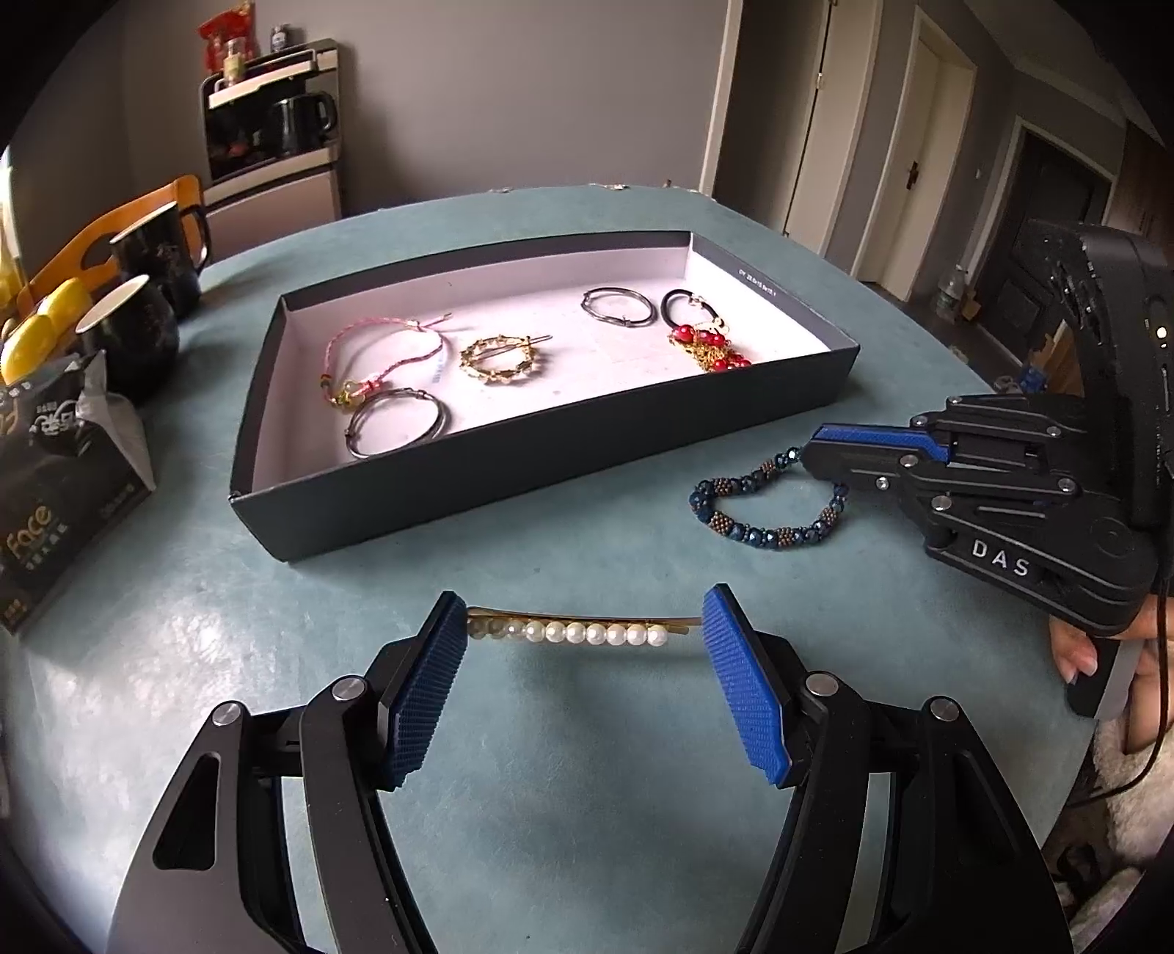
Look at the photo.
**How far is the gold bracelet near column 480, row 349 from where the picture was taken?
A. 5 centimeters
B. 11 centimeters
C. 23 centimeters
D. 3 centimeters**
C

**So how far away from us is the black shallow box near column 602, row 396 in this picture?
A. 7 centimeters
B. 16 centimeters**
B

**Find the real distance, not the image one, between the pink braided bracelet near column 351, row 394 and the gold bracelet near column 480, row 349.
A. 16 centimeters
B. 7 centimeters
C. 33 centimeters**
B

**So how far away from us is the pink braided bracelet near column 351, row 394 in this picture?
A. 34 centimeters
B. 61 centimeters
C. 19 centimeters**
C

